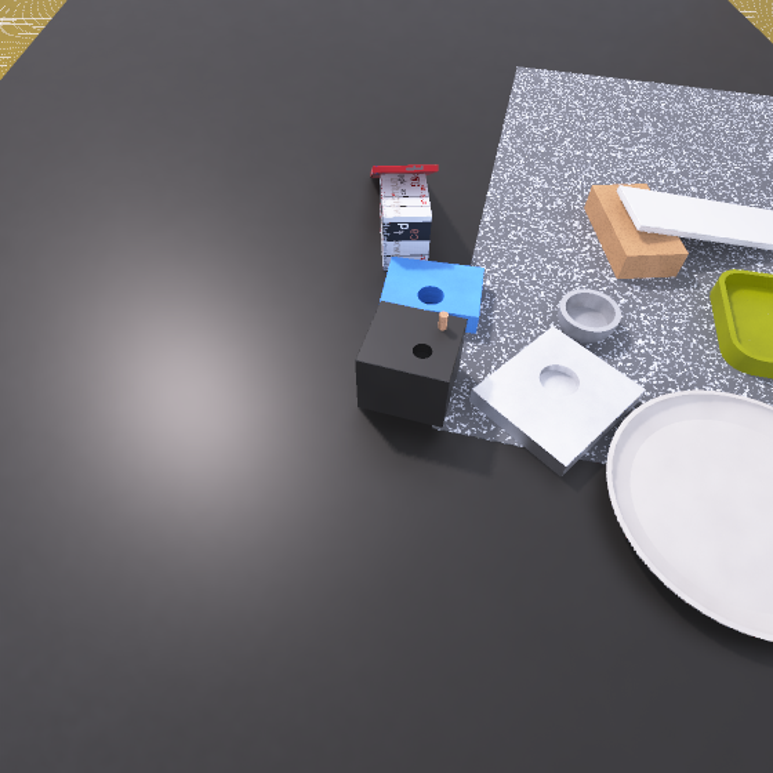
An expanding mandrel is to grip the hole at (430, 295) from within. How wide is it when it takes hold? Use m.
about 0.023 meters
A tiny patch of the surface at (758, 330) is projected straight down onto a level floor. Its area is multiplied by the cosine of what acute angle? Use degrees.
about 0 deg
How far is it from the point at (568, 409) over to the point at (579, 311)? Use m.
about 0.119 meters
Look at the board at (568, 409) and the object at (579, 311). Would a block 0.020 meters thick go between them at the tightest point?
no
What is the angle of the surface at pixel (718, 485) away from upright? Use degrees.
about 90 deg
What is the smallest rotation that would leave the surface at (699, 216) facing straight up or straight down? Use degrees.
about 11 deg
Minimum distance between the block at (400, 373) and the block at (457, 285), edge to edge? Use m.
about 0.032 meters
